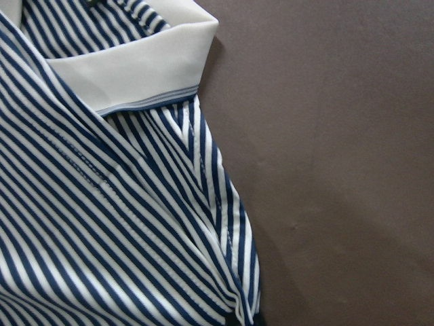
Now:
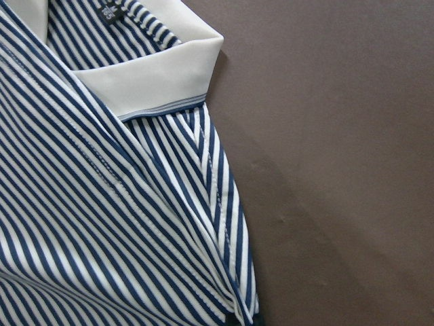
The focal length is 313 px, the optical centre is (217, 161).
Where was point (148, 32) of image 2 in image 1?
[133, 16]
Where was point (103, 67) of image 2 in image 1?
[82, 55]
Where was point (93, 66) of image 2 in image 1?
[72, 55]
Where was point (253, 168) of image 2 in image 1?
[259, 168]
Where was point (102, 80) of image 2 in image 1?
[80, 69]
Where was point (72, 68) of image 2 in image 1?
[47, 57]
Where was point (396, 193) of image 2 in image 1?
[426, 194]
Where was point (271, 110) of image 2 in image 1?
[279, 101]
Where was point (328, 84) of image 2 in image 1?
[344, 70]
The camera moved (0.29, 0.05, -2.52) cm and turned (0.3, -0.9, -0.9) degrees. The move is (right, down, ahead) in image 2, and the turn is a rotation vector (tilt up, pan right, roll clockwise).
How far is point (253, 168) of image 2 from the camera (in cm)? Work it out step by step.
In image 1: (259, 168)
Lens distortion: small
Without the rotation = (259, 168) rotated by (-0.3, 0.9, 0.9) degrees = (264, 170)
Parallax in x = 264 - 253 = 11 px
Pixels from centre = 264 - 217 = 47 px
Depth = (focal length × move right - pixels from centre × move ahead) / parallax = (313 × 0.29 - 47 × (-2.52)) / 11 = (90.77 - (-118.44)) / 11 = 209.21 / 11 = 19.0 cm
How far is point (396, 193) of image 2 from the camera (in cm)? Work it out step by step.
In image 1: (426, 194)
Lens distortion: small
Without the rotation = (426, 194) rotated by (-0.3, 0.9, 0.9) degrees = (433, 199)
Parallax in x = 433 - 396 = 37 px
Pixels from centre = 433 - 217 = 216 px
Depth = (focal length × move right - pixels from centre × move ahead) / parallax = (313 × 0.29 - 216 × (-2.52)) / 37 = (90.77 - (-544.32)) / 37 = 635.09 / 37 = 17.2 cm
